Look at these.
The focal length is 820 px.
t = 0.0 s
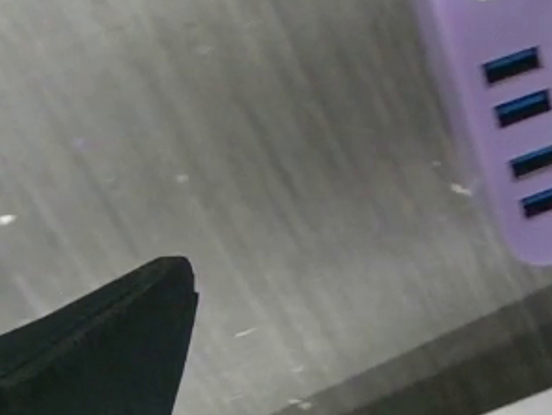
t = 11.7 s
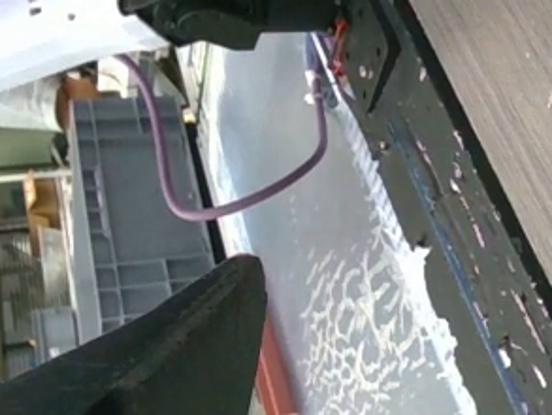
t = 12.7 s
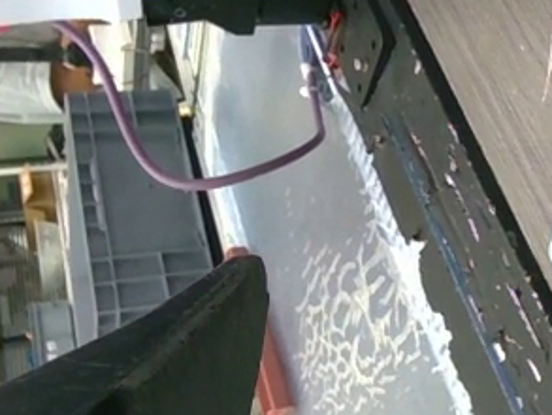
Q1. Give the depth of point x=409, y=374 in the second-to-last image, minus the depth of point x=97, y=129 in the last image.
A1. -78.3 cm

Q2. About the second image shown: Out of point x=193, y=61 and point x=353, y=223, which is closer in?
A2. Point x=353, y=223

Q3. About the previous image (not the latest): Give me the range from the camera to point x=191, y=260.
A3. 124.5 cm

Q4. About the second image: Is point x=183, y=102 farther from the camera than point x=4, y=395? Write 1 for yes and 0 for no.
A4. 1

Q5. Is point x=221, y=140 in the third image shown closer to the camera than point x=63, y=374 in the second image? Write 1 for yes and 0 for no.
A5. 0

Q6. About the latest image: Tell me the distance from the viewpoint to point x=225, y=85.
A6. 99.0 cm

